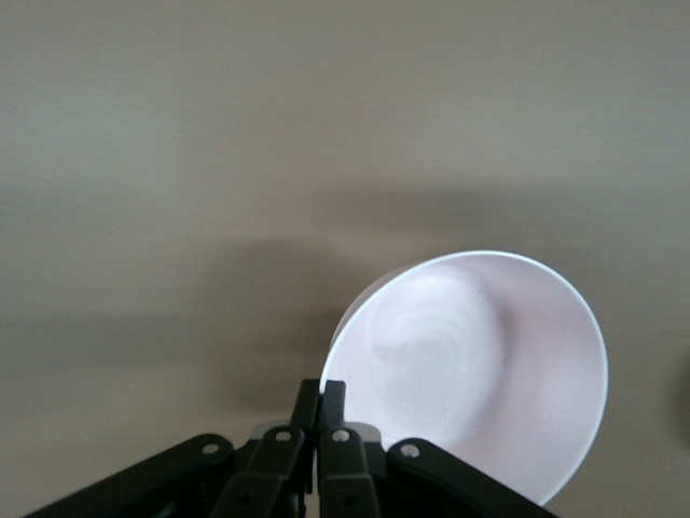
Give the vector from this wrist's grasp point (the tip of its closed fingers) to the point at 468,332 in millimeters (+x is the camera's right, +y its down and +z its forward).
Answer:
(68, -29, 37)

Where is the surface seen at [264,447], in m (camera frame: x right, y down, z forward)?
(-0.023, 0.051, 0.115)

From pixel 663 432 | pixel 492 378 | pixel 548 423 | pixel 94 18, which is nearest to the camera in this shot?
pixel 548 423

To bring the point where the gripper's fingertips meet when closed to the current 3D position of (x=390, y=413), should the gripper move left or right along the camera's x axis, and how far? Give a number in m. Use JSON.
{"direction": "right", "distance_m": 0.031}

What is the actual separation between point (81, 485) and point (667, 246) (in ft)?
1.481

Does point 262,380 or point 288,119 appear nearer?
point 288,119

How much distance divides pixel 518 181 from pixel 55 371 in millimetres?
328

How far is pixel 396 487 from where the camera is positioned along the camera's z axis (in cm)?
10.8

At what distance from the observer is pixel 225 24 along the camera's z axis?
0.792ft

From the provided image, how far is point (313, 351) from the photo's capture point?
286 millimetres

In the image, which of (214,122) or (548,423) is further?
(214,122)

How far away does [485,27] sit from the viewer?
26.1 centimetres

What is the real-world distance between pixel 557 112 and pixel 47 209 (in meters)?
0.329

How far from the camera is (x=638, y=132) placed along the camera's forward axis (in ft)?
0.947

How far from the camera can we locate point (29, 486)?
277 mm

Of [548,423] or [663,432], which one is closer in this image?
[548,423]

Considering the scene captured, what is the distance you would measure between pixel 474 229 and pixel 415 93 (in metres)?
0.098

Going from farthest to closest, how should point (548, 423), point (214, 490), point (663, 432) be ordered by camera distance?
point (663, 432)
point (548, 423)
point (214, 490)

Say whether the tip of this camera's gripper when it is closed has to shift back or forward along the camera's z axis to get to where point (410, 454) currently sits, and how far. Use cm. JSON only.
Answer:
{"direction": "back", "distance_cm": 5.5}

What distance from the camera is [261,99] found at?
0.252 m

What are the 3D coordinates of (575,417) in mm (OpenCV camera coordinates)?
(95, 64, 174)

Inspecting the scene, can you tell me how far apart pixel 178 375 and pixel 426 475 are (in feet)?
0.722

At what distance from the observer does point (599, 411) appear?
0.167 meters

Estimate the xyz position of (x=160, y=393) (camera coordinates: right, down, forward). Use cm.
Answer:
(-12.6, 8.7, 27.7)

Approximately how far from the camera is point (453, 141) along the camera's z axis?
0.272 m

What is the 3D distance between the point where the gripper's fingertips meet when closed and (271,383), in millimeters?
131

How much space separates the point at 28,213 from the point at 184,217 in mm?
89
